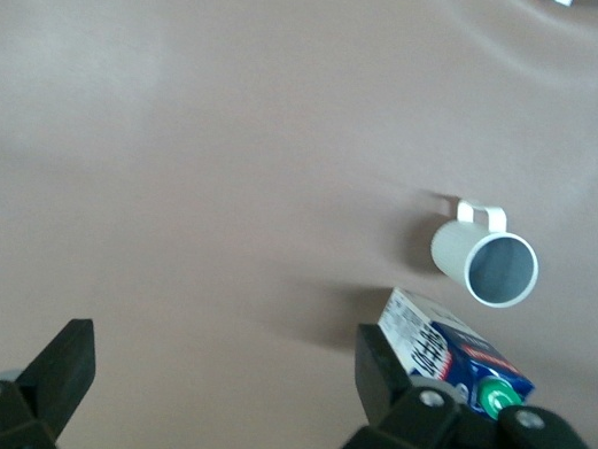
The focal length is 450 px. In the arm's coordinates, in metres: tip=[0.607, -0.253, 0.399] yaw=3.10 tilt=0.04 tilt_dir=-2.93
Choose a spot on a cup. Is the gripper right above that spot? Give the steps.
Cup: at (460, 248)
Going straight down, the gripper lands at: (234, 203)
Error right in the image: about 0.260 m
Error up in the image: about -0.050 m
Image right, in the arm's axes = (cos(yaw), sin(yaw)) = (cos(3.10), sin(3.10)) = (-0.999, 0.042)
Image up, in the arm's axes = (-sin(yaw), cos(yaw)) = (-0.042, -0.999)
Move = error right * image right + error up * image up = 0.260 * (-0.999, 0.042) + (-0.050) * (-0.042, -0.999) = (-0.258, 0.061) m
Goal = tip + move = (0.607, -0.253) + (-0.258, 0.061) = (0.349, -0.192) m
Length of the move = sqrt((-0.258)^2 + 0.061^2) = 0.265 m
Lined up (within 0.02 m)? 0.265 >= 0.02, so no
